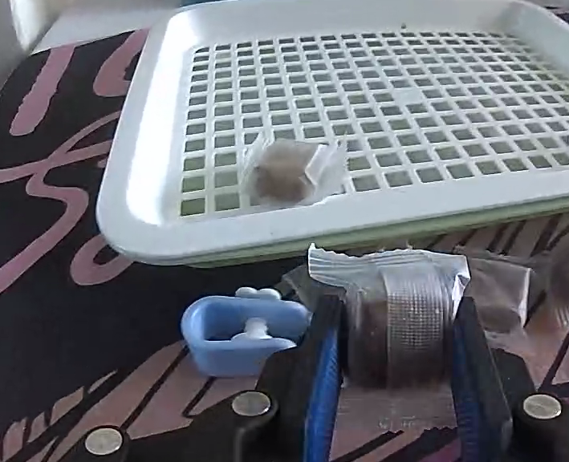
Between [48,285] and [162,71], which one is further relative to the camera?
[162,71]

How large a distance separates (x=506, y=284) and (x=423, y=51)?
0.219 m

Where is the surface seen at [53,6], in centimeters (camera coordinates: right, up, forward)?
(-28.8, 25.1, 49.8)

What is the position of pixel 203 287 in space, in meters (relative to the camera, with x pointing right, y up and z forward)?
(-0.033, -0.023, 0.198)

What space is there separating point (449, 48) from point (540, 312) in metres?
0.230

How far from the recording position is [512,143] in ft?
0.783

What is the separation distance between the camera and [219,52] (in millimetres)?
333

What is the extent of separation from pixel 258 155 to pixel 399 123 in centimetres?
9.0

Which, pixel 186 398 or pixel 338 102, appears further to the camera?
pixel 338 102

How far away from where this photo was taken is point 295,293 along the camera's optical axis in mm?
178

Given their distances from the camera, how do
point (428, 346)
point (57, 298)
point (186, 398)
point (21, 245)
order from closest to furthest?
point (428, 346)
point (186, 398)
point (57, 298)
point (21, 245)

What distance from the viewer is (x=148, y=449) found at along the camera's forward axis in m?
0.079

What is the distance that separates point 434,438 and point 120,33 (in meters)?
0.407

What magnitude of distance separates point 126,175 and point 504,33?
32.6 centimetres

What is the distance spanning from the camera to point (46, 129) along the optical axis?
29.1 centimetres

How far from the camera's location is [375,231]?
17.0 cm

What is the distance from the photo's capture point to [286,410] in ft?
0.274

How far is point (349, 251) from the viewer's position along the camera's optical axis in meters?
0.183

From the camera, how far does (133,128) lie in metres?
0.220

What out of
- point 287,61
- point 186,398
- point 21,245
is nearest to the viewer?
point 186,398

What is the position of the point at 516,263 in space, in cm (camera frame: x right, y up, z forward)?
(8.6, -1.4, 17.1)

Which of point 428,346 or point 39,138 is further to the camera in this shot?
point 39,138

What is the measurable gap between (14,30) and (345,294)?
46.4 centimetres
